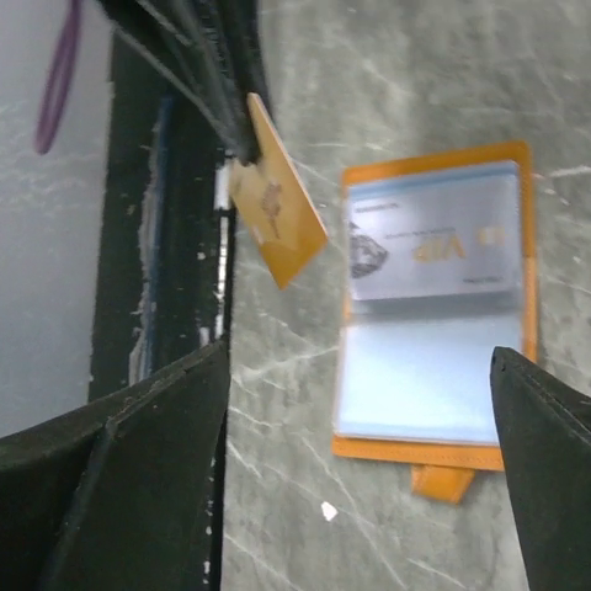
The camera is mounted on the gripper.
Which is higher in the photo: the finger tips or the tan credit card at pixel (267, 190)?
The tan credit card at pixel (267, 190)
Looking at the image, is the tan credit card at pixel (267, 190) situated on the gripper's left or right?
left
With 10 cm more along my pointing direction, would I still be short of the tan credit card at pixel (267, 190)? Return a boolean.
False
